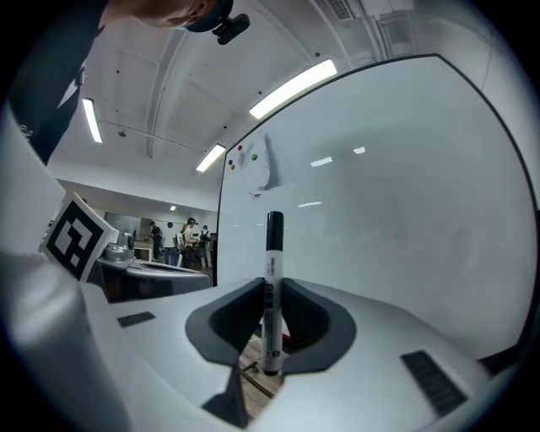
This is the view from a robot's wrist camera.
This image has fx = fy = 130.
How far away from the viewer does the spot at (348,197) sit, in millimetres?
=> It's 263 millimetres away.
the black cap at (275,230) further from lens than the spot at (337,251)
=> No.
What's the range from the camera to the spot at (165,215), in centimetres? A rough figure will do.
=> 376 centimetres, roughly.
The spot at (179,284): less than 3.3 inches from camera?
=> No.
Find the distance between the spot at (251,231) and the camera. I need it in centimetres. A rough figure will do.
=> About 47 centimetres.
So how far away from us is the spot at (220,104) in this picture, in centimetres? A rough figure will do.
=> 160 centimetres from the camera.
